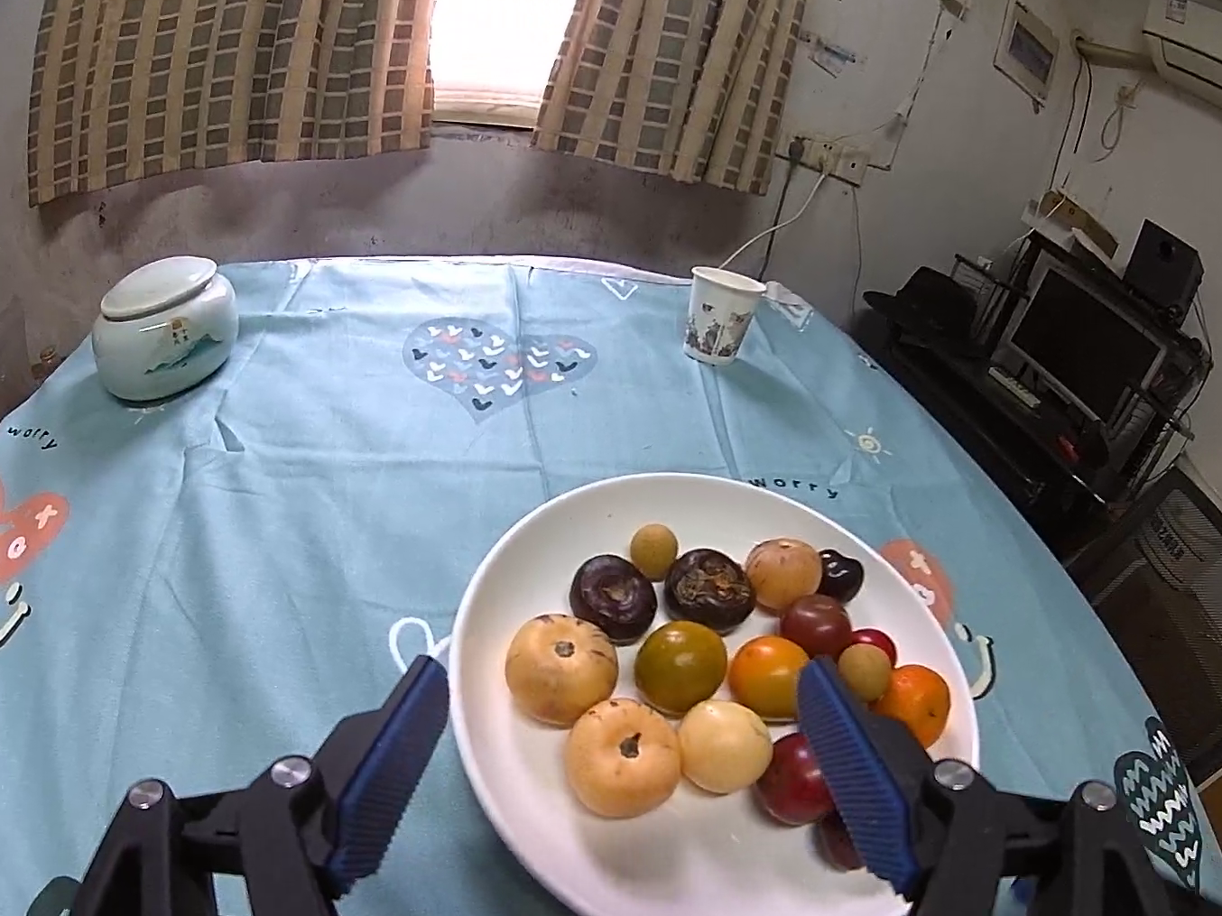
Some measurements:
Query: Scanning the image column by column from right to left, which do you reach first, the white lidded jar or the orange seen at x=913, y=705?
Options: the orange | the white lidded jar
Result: the orange
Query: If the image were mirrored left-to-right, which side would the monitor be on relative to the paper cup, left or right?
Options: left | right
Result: left
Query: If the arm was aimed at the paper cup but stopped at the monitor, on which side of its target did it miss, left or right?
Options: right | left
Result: right
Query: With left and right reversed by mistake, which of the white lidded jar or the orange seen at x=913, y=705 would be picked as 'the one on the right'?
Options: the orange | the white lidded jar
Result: the white lidded jar
